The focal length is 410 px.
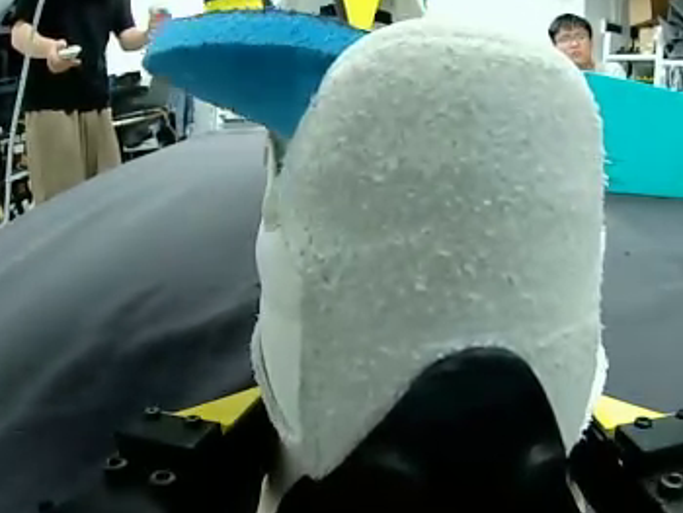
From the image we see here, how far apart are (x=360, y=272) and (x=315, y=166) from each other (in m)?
0.018

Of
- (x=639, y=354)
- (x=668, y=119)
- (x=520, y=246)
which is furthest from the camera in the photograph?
(x=668, y=119)

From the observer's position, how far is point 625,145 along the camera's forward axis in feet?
1.218

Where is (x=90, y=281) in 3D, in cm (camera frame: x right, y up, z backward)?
(-16.8, -1.7, -23.5)

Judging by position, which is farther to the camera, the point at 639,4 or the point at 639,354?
the point at 639,4

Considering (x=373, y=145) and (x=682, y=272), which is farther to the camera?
(x=682, y=272)

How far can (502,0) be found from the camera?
3.893 m

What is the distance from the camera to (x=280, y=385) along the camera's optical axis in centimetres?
7.6

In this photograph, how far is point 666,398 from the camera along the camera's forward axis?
0.119 metres

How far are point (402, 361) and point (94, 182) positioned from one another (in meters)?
0.599

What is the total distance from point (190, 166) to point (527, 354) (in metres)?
0.577

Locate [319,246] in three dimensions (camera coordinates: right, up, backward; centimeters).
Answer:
(-0.4, 0.2, -6.4)

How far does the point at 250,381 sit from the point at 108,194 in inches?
15.86

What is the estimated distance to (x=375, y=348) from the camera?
0.063 metres

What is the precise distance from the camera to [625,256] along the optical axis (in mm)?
246

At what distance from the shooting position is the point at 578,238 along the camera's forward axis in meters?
0.059

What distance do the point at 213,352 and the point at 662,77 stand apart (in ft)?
14.172

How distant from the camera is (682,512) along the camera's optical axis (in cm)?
4.1

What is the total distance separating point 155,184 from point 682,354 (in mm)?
532

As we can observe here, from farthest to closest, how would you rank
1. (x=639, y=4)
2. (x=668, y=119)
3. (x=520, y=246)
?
1. (x=639, y=4)
2. (x=668, y=119)
3. (x=520, y=246)

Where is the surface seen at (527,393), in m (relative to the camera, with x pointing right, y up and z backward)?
(0.029, -0.022, -0.058)

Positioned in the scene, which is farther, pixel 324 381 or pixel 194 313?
pixel 194 313

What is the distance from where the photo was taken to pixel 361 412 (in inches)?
2.56
